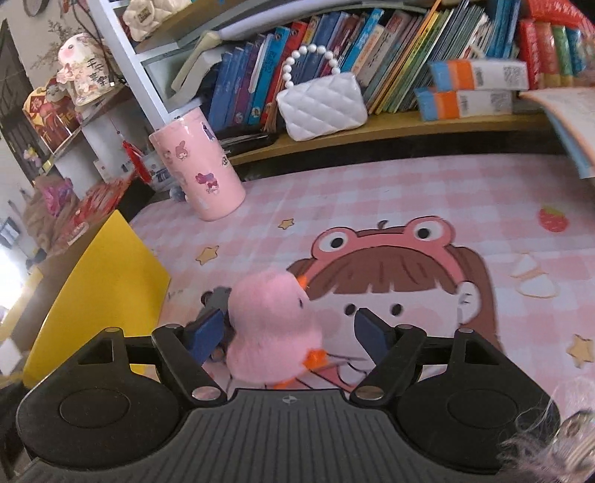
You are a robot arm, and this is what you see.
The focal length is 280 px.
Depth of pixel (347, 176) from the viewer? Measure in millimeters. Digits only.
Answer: 363
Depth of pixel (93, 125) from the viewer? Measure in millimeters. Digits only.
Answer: 651
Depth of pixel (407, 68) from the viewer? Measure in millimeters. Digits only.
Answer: 320
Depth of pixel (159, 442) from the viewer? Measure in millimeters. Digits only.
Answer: 38
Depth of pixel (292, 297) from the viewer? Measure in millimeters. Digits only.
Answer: 142
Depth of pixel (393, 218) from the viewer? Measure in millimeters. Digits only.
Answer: 270
